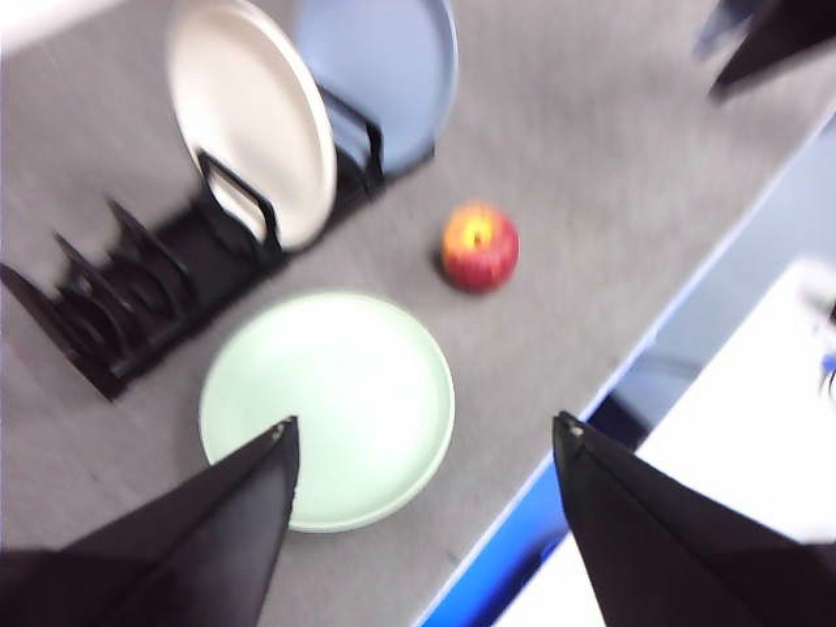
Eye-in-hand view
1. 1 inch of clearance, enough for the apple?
no
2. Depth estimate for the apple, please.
approximately 20.7 inches
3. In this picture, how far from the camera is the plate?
approximately 19.6 inches
